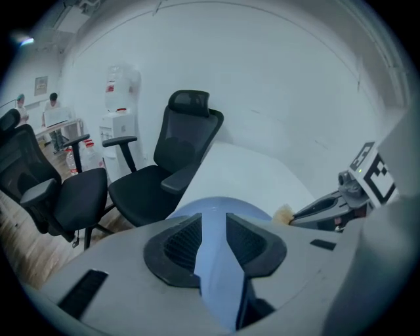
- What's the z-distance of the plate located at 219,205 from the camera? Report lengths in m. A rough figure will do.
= 0.22
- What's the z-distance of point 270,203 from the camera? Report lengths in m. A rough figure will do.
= 0.28
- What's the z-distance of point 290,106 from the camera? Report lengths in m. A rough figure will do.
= 0.63
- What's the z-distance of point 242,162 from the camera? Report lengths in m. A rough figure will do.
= 0.52
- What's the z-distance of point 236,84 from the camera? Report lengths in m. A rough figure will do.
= 0.63
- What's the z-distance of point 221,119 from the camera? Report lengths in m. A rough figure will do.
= 0.63
